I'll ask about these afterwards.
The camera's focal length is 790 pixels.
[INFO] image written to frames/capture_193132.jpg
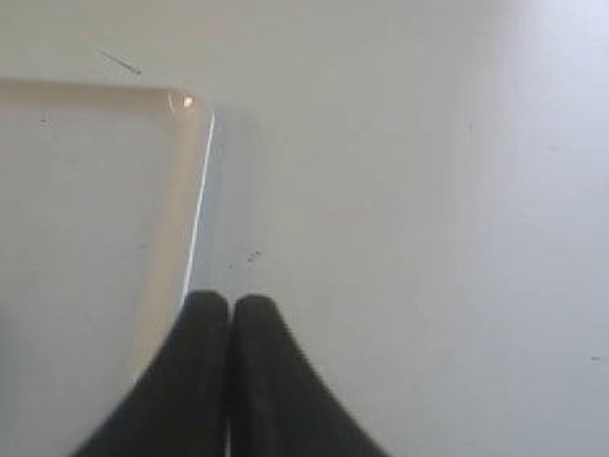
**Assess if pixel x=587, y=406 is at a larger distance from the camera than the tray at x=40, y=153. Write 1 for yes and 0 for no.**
0

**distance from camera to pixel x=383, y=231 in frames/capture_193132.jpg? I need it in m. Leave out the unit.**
0.377

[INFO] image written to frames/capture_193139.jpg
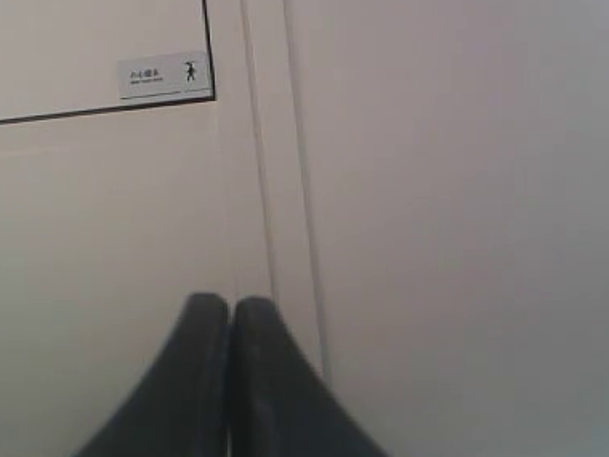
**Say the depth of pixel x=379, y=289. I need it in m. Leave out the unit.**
1.076

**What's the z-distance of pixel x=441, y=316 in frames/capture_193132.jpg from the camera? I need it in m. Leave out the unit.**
0.343

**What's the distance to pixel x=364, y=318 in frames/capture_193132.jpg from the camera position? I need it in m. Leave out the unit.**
0.338

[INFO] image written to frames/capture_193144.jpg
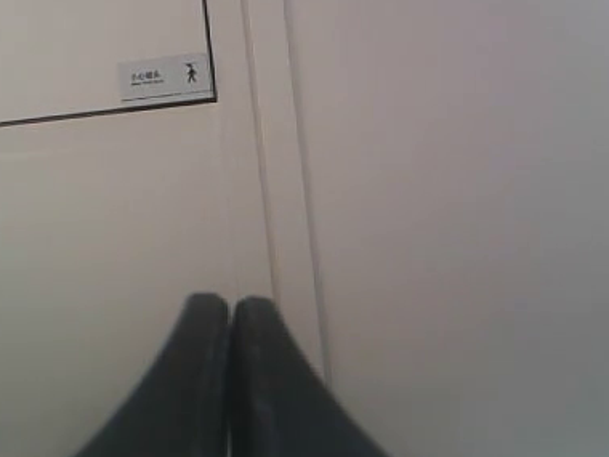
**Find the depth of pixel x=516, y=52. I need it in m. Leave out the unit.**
0.969

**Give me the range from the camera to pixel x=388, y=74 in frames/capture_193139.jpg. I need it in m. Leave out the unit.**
1.015

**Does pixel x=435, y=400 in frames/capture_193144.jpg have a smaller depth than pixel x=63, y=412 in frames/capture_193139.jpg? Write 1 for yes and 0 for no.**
1

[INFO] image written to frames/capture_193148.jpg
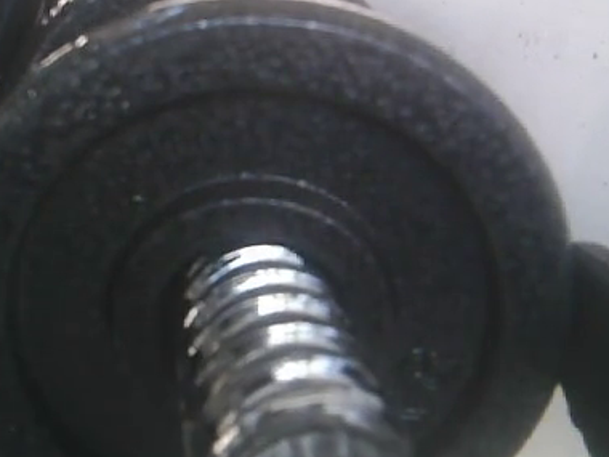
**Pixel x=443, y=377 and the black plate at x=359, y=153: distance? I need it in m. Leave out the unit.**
0.031

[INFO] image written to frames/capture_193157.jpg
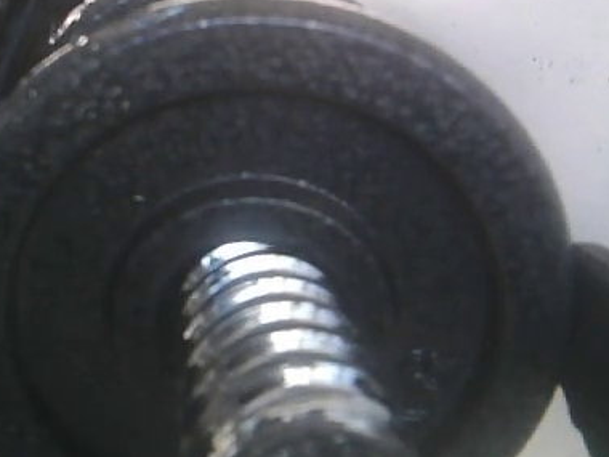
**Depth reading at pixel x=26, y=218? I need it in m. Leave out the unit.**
0.085

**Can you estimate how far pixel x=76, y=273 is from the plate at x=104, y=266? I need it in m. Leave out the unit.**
0.003

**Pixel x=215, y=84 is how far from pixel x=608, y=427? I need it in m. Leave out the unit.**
0.060

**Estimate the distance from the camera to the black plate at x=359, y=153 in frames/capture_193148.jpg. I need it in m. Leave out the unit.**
0.088

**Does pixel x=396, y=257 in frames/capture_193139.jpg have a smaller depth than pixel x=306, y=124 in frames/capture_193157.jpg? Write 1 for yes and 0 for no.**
0

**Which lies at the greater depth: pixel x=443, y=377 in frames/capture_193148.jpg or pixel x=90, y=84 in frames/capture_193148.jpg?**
pixel x=443, y=377 in frames/capture_193148.jpg

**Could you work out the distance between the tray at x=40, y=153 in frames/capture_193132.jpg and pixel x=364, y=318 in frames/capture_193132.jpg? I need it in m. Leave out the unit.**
0.187

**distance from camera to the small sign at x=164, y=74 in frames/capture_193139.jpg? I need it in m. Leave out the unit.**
1.100

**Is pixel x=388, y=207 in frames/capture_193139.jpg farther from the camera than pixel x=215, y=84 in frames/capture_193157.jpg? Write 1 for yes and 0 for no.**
1

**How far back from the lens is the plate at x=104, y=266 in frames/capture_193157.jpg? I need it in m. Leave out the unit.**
0.088

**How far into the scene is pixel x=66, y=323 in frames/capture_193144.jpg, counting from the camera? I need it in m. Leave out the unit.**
1.156

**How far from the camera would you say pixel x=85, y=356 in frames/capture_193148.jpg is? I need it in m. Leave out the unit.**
0.092

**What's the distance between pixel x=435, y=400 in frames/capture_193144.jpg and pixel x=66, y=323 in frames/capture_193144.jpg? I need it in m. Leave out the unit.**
0.526

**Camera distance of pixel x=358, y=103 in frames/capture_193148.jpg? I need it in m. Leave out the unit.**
0.085

